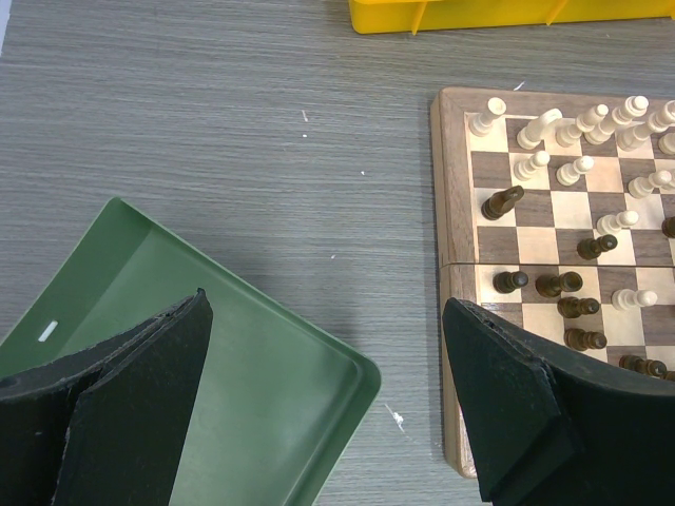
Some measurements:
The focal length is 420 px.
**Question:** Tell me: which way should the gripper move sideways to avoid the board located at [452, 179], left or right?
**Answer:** Left

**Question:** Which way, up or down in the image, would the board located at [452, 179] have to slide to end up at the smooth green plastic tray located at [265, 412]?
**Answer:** Down

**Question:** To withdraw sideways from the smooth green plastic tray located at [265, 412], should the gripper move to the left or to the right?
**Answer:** Right

